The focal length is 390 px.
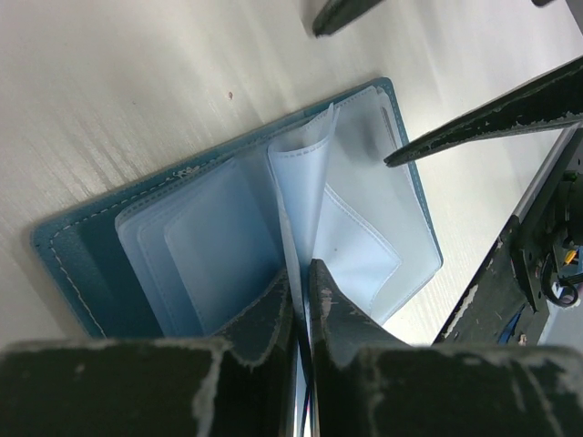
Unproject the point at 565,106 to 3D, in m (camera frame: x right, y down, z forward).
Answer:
(0.077, -0.031, 0.106)

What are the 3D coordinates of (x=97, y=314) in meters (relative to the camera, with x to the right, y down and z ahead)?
(-0.053, 0.026, 0.108)

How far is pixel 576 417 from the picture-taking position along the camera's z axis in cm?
2.9

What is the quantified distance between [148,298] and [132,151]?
0.141ft

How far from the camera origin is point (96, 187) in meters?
0.111

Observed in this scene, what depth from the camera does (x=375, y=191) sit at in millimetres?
178

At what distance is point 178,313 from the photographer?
12.0 cm

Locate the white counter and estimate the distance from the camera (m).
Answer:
[53,91], 0.104 m

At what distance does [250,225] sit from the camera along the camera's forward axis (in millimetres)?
135

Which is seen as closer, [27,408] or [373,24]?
[27,408]

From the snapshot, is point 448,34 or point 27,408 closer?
point 27,408

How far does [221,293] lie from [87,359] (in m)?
0.097

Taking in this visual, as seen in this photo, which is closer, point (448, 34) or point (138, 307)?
point (138, 307)

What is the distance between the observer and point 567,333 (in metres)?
0.373

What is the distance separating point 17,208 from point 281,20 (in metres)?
0.108

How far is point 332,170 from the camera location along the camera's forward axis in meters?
0.160

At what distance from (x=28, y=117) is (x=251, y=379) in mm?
95

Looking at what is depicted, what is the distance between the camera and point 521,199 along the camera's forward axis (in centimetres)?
29.7
